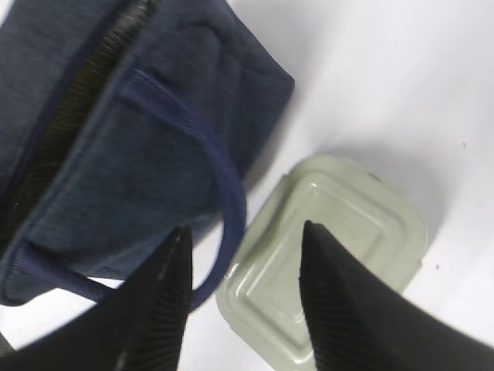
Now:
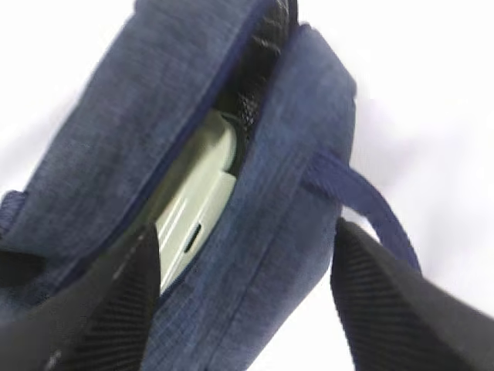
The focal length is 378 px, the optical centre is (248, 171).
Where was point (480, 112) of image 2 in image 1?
[370, 12]
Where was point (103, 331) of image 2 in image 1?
on the gripper
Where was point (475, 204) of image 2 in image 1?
[378, 98]
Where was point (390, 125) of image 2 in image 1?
[293, 53]
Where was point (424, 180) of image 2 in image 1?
[330, 92]
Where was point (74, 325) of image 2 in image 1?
on the gripper
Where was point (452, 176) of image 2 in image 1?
[354, 80]
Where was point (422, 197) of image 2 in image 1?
[331, 108]
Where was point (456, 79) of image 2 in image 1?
out of view
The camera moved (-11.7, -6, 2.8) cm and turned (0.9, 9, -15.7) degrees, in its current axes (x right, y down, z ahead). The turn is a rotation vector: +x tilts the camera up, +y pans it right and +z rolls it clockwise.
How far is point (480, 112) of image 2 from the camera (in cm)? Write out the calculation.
Same point in image 1: (370, 12)
Lens distortion: small
With the camera's turn undone = (370, 12) rotated by (-0.9, -9, 15.7) degrees = (342, 55)
Shift in x = 342 − 480 = -138 px
Pixels from centre = 342 − 248 = 94 px
Depth = (focal length × move right − pixels from centre × move ahead) ÷ shift = (378 × (-11.7) − 94 × 2.8) ÷ (-138) = (-4422.6 − 263.2) ÷ (-138) = -4685.8 ÷ (-138) = 34.0 cm
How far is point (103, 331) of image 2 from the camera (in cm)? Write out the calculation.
Same point in image 1: it moves with the camera, so can't triangulate
Depth by eye ≈ 7.6 cm
